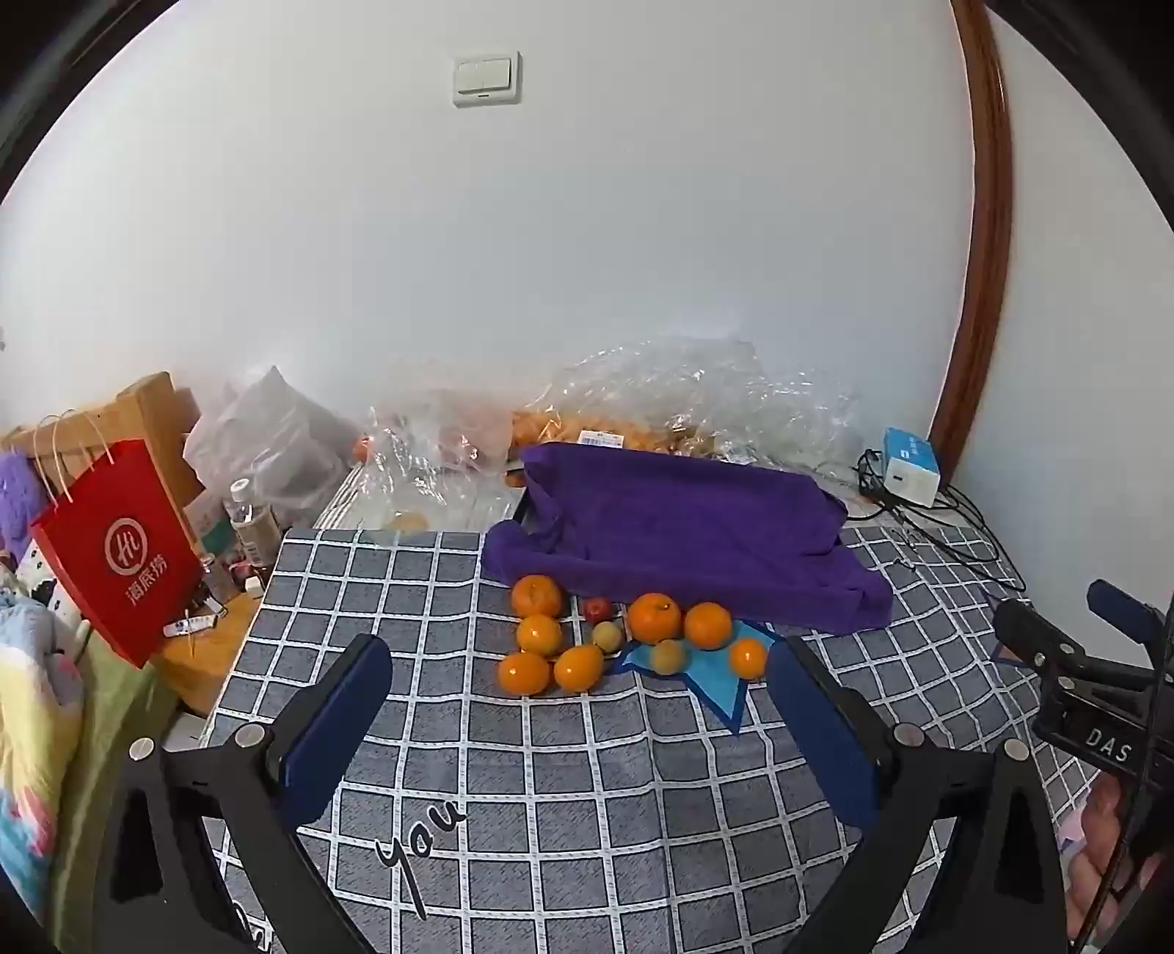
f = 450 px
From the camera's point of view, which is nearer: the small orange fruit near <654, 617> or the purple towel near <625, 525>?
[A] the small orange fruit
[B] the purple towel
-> A
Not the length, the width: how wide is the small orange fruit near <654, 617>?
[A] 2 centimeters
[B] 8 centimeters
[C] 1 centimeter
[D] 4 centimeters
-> D
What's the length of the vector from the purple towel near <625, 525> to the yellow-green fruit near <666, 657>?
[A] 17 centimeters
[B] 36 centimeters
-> A
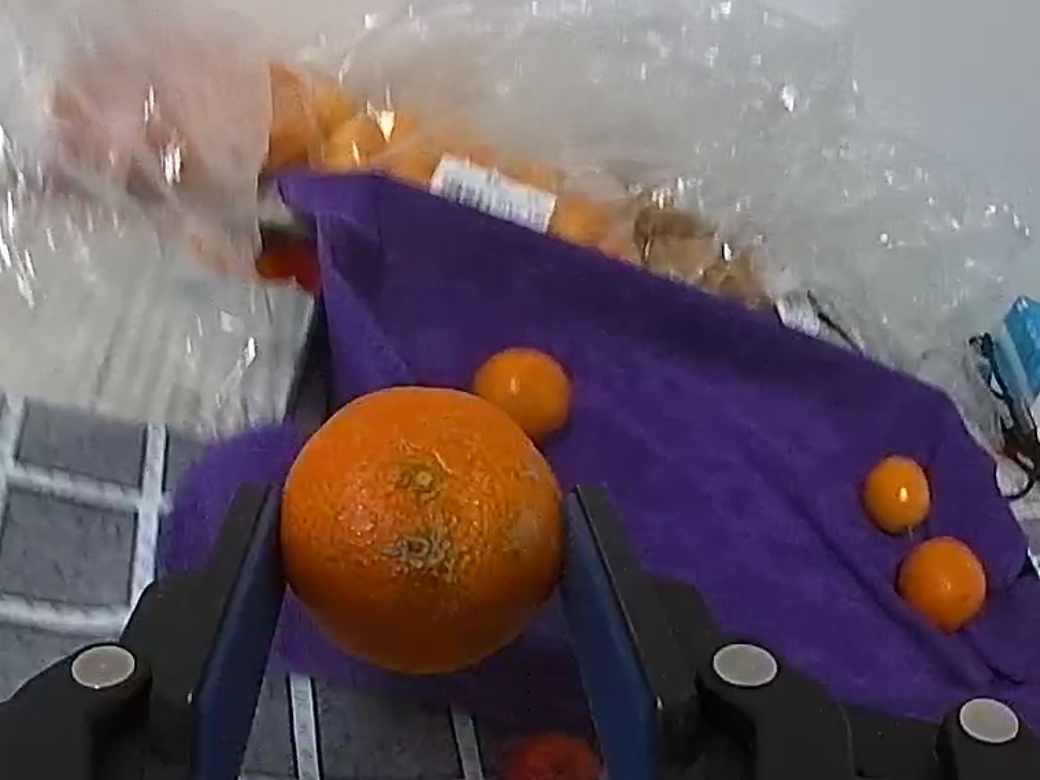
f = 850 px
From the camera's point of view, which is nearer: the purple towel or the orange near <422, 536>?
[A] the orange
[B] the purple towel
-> A
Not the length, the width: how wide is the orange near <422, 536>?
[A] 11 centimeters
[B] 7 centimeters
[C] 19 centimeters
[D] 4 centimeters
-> D
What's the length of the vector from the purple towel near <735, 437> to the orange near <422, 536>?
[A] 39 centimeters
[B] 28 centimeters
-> B
